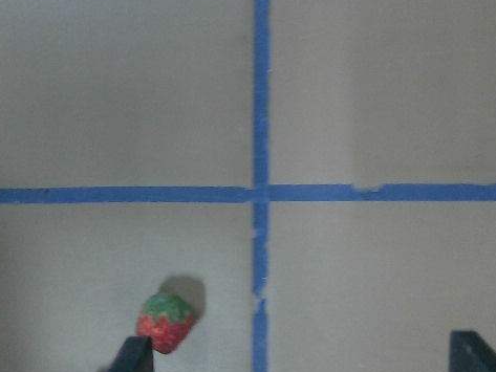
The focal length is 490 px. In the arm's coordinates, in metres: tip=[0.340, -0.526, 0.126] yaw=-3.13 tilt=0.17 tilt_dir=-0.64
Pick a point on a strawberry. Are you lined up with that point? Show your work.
Strawberry: at (166, 320)
Going straight down, the gripper lands at: (315, 267)
Gap right in the image ≈ -0.082 m
Gap up in the image ≈ -0.025 m
Image right, in the arm's axes = (cos(yaw), sin(yaw)) = (cos(-3.13), sin(-3.13)) = (-1.000, -0.012)
Image up, in the arm's axes = (-sin(yaw), cos(yaw)) = (0.012, -1.000)
Move = gap right × image right + gap up × image up = -0.082 × (-1.000, -0.012) + (-0.025) × (0.012, -1.000) = (0.082, 0.026) m
Goal = tip + move = (0.340, -0.526) + (0.082, 0.026) = (0.422, -0.500) m
Length of the move = √(0.082² + 0.026²) = 0.086 m
Lined up (within 0.02 m)? 0.086 ≥ 0.02, so no
